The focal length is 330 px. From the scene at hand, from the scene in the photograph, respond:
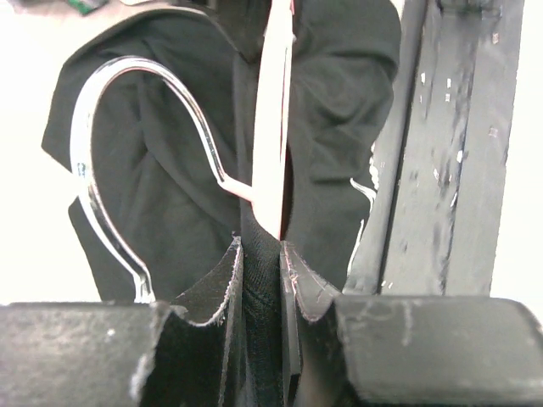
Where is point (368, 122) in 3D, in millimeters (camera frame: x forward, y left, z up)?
(336, -97, 84)

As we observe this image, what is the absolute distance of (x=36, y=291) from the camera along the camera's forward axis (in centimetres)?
37.0

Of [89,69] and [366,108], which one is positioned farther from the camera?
[89,69]

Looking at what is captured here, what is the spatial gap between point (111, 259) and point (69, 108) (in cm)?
19.1

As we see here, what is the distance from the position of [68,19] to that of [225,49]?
0.806 ft

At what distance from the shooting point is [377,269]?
1.130ft

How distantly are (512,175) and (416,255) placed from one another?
0.132m

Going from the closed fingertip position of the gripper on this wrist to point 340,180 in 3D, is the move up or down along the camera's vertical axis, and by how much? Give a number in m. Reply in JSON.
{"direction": "up", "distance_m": 0.042}

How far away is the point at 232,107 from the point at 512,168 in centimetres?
30.1

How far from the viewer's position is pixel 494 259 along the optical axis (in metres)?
0.325

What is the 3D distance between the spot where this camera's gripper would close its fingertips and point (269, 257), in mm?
17

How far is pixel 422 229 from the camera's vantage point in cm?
34.2

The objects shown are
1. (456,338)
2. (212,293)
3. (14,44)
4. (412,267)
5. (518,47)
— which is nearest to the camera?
(456,338)

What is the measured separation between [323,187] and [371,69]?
0.141 metres

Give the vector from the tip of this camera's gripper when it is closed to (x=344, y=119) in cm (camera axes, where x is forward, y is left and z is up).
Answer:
(17.4, -7.4, 10.2)

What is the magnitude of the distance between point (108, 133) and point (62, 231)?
0.126m

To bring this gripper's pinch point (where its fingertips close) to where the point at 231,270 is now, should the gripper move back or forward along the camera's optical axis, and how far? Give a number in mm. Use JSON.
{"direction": "back", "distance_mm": 43}

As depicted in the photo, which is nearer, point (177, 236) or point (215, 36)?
point (177, 236)

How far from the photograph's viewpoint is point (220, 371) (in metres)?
0.059

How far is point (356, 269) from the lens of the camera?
346 mm

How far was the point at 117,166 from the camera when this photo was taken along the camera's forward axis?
1.215 ft

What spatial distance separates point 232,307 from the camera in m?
0.076

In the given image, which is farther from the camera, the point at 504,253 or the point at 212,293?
the point at 504,253

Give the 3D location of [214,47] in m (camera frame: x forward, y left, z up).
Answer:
(0.380, 0.067, 0.181)

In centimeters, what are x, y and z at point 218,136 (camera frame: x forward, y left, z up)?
(35.4, 5.7, 7.3)

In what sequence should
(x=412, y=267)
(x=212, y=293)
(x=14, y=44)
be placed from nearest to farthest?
(x=212, y=293), (x=412, y=267), (x=14, y=44)

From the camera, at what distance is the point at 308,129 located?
1.033ft
